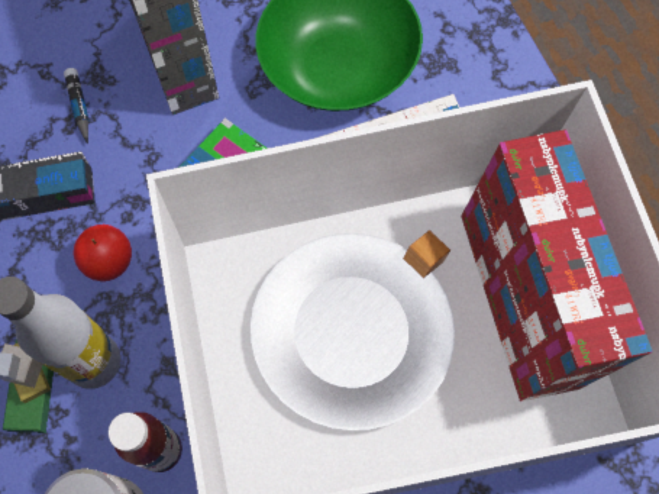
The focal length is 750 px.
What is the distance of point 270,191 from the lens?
73.2 cm

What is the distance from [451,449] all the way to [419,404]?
54 millimetres

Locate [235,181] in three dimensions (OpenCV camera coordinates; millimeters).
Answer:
(-88, -60, 694)

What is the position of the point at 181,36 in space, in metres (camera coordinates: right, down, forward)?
(-0.149, -0.212, 0.752)

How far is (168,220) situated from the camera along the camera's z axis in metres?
0.703

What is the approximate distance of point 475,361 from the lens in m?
0.769

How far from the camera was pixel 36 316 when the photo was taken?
57.3cm

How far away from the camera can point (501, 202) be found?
27.51 inches

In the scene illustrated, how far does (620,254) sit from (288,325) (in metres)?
0.316

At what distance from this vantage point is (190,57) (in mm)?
787

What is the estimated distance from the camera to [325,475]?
725mm

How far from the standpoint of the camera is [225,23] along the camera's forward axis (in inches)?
36.02

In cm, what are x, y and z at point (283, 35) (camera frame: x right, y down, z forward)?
(-5.5, -24.7, 88.6)

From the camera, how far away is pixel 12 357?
0.674 m
